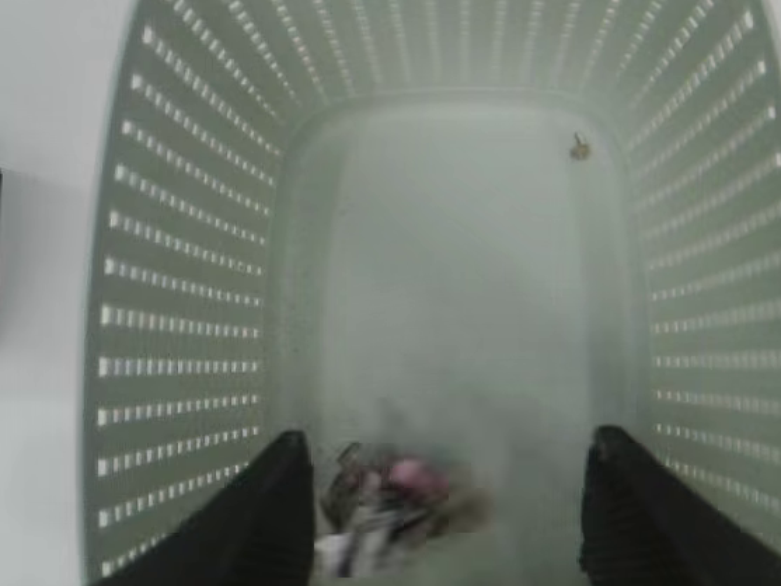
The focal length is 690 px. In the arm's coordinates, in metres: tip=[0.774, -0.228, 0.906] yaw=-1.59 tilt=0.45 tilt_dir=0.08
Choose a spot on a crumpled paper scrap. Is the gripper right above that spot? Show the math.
Crumpled paper scrap: pixel (394, 506)
Spot straight below the gripper: (455, 382)
Gap right in the picture: about -0.019 m
Gap up in the picture: about -0.037 m
Picture right, in the arm's axes = (cos(yaw), sin(yaw)) = (cos(-1.59), sin(-1.59)) = (-0.019, -1.000)
Picture up, in the arm's axes = (-sin(yaw), cos(yaw)) = (1.000, -0.019)
Move = gap right * picture right + gap up * picture up = -0.019 * (-0.019, -1.000) + (-0.037) * (1.000, -0.019) = (-0.037, 0.020) m
New position = tip + move = (0.774, -0.228) + (-0.037, 0.020) = (0.737, -0.208) m
Distance to move = sqrt((-0.037)^2 + 0.020^2) = 0.042 m
Lined up (within 0.02 m)? 0.042 >= 0.02, so no
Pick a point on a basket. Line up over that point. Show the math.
Basket: pixel (184, 275)
Spot straight below the gripper: (455, 382)
Gap right in the picture: about -0.075 m
Gap up in the picture: about 0.035 m
Picture right, in the arm's axes = (cos(yaw), sin(yaw)) = (cos(-1.59), sin(-1.59)) = (-0.019, -1.000)
Picture up, in the arm's axes = (-sin(yaw), cos(yaw)) = (1.000, -0.019)
Move = gap right * picture right + gap up * picture up = -0.075 * (-0.019, -1.000) + 0.035 * (1.000, -0.019) = (0.036, 0.074) m
New position = tip + move = (0.774, -0.228) + (0.036, 0.074) = (0.810, -0.154) m
Distance to move = sqrt(0.036^2 + 0.074^2) = 0.082 m
Lined up to begin with (within 0.02 m)? 0.082 >= 0.02, so no
